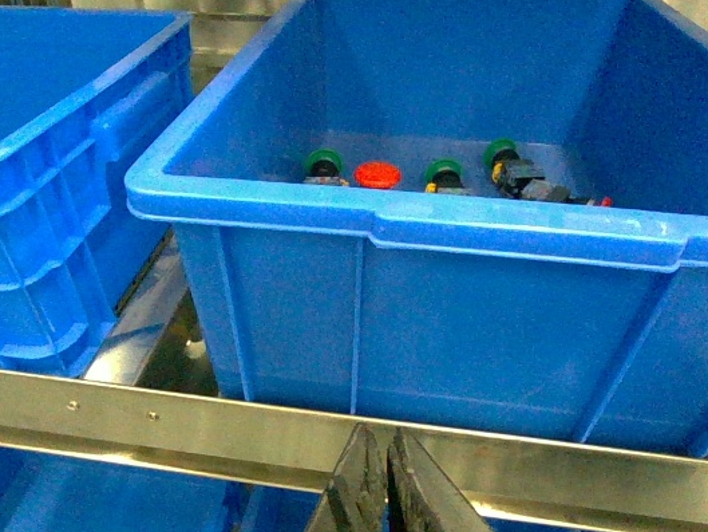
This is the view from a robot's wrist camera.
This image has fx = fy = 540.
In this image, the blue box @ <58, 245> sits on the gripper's left.
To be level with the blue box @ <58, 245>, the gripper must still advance 240 mm.
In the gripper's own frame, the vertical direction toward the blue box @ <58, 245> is down.
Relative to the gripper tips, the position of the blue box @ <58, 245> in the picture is higher.
